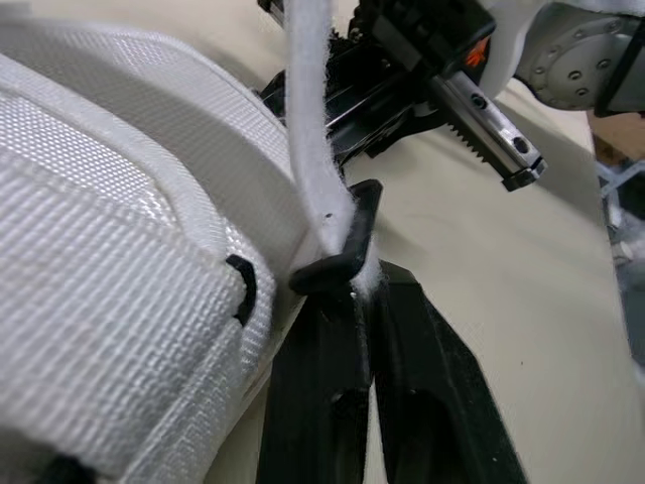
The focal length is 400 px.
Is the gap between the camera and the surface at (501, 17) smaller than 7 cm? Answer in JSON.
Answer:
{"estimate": false}
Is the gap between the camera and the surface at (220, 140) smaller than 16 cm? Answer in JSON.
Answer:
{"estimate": true}
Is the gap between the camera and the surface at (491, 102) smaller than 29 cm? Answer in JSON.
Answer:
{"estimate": true}
